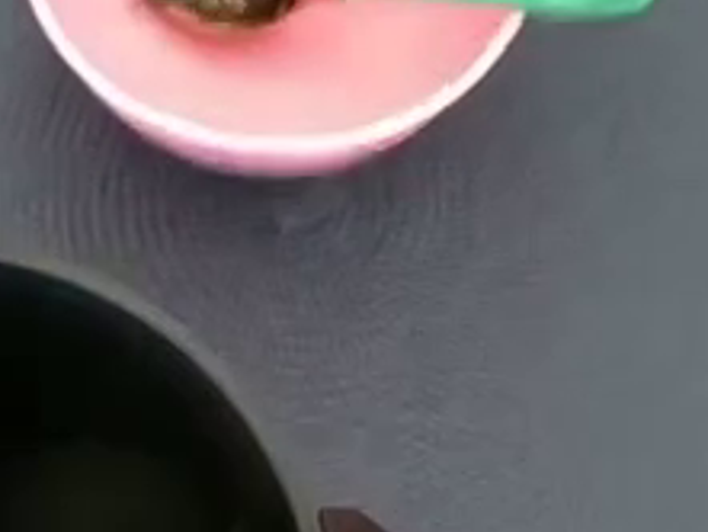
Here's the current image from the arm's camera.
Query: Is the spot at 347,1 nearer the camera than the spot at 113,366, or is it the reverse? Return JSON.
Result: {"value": "spot at 113,366"}
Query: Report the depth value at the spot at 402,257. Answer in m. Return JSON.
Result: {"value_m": 0.353}
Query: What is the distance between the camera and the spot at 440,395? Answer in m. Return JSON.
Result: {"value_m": 0.342}
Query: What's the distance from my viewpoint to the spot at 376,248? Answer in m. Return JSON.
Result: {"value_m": 0.353}
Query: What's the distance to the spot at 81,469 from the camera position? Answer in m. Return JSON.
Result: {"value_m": 0.151}
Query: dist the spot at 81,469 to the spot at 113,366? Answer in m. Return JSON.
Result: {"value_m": 0.039}
